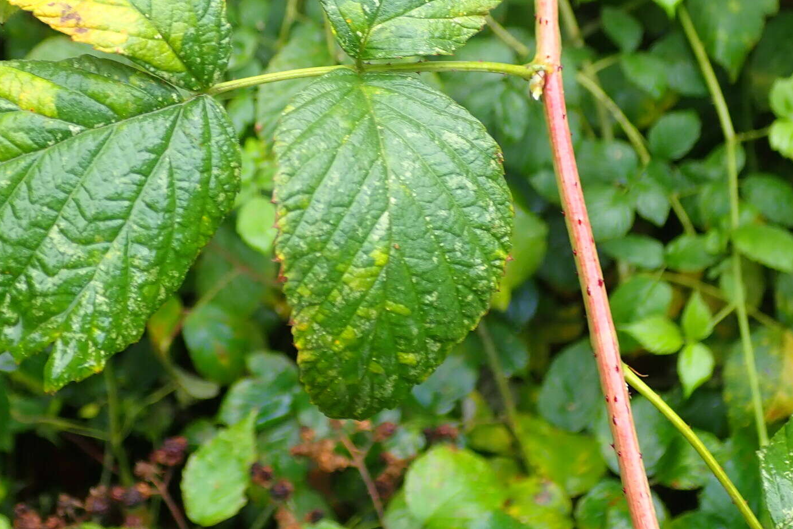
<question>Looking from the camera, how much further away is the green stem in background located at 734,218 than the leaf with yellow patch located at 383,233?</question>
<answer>12.7 cm</answer>
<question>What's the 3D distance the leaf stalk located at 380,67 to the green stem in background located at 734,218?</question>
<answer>16.5 cm</answer>
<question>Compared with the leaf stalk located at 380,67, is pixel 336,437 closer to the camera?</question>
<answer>no</answer>
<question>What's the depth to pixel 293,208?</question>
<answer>18.7 cm</answer>
